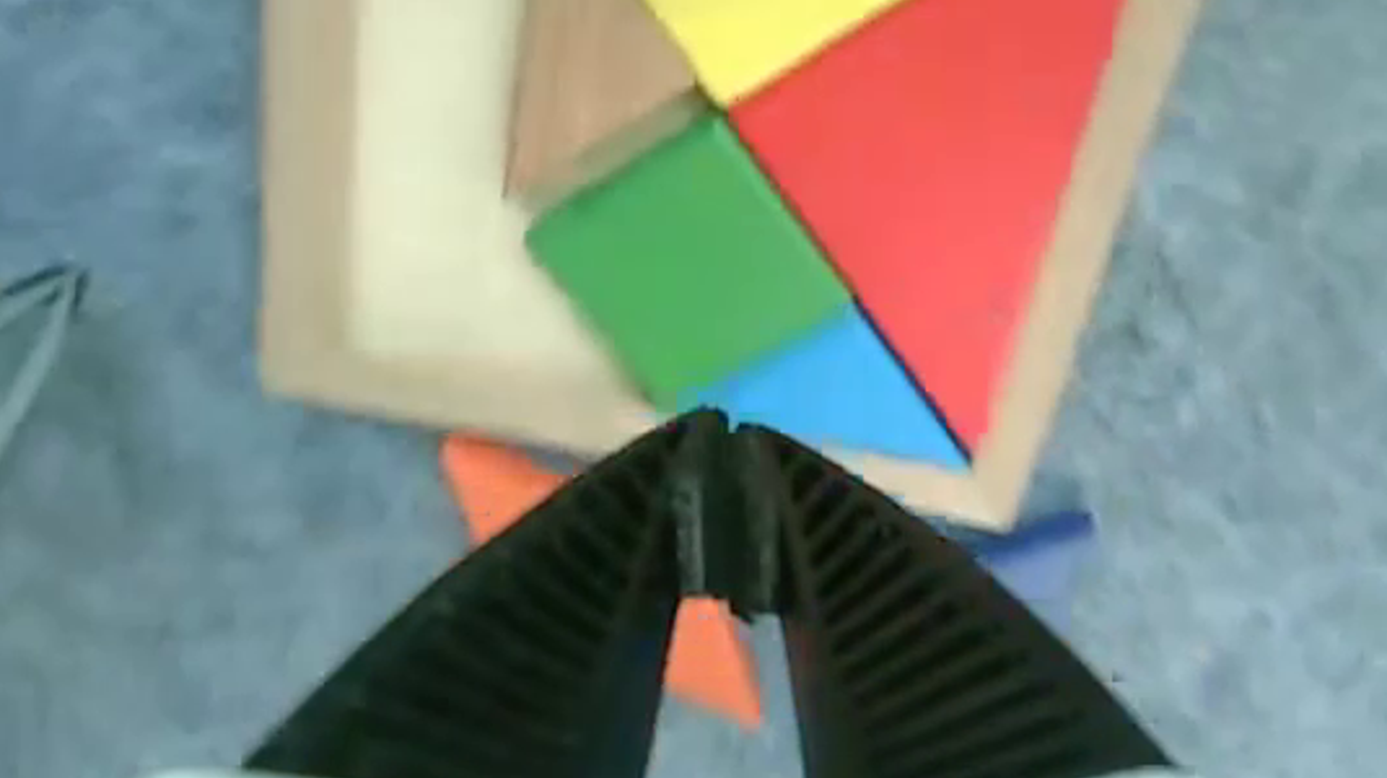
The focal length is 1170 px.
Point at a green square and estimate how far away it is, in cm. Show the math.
Location: (688, 255)
Edge pixels: (620, 172), (749, 358)
Apparent size = √((749 - 620)² + (358 - 172)²) = 226 px
Real size ≈ 3.4 cm
Distance = focal length · real size / apparent size = 1170 · 3.4 / 226 = 17.6 cm
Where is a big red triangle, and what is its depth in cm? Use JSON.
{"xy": [963, 136], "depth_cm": 16.1}
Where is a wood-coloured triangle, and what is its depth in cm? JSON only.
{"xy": [584, 71], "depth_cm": 16.0}
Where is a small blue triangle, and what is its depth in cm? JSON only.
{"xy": [833, 379], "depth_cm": 17.7}
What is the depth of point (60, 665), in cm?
21.5
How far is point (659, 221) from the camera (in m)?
0.17
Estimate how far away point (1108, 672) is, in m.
0.21
